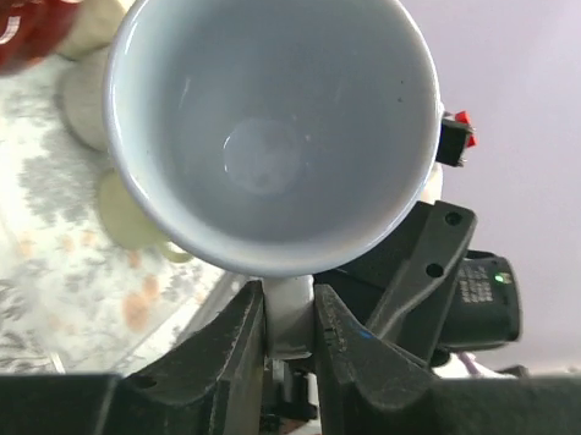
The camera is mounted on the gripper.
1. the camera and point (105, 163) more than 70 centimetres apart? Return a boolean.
false
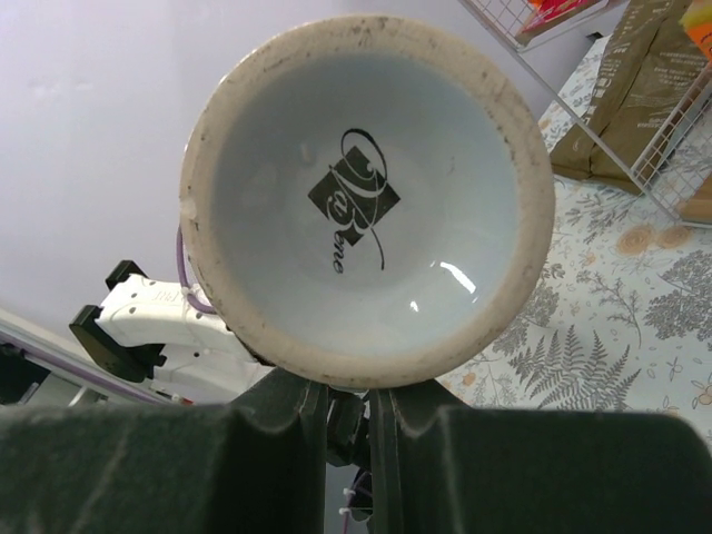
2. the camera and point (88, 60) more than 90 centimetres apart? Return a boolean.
false
